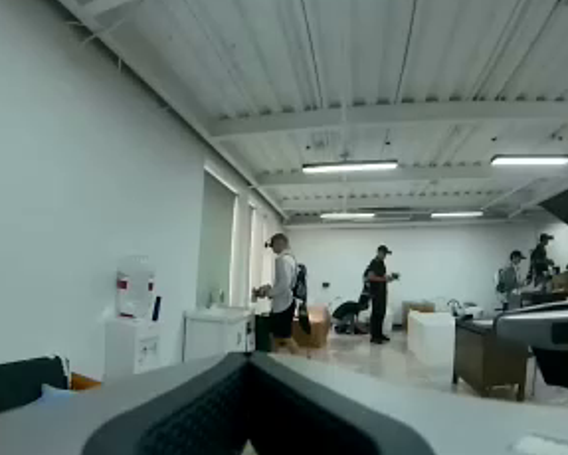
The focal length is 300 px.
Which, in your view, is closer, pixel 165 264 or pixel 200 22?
pixel 200 22

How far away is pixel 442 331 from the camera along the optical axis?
405.6 cm

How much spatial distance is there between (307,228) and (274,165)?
162.1cm

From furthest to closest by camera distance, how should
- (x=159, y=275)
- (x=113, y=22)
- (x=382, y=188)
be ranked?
(x=382, y=188)
(x=159, y=275)
(x=113, y=22)

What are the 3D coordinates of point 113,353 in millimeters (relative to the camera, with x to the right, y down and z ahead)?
(-1148, 891, 1789)

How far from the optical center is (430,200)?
5.323 meters

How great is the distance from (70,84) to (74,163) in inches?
20.63

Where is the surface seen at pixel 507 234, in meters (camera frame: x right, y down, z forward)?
(4.361, 0.187, 5.224)

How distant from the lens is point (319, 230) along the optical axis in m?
5.734

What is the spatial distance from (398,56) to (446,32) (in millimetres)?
417

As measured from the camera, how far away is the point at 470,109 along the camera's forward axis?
2696mm

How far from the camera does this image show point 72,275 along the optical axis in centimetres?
156.8

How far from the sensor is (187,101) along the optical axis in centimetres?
260.9

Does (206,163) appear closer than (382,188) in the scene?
Yes

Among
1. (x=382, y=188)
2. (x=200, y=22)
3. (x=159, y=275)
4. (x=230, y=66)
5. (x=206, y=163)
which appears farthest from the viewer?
(x=382, y=188)

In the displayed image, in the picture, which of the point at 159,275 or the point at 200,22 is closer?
the point at 200,22

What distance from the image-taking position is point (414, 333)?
4.716m

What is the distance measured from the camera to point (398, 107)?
110.90 inches

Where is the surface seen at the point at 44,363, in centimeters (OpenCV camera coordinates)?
(-129.2, 78.2, 127.7)

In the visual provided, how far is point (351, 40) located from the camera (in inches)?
78.82

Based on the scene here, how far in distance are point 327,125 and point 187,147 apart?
151.5 cm

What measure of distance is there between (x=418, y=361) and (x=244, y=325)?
2.722m

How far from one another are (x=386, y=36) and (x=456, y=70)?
81.7 centimetres
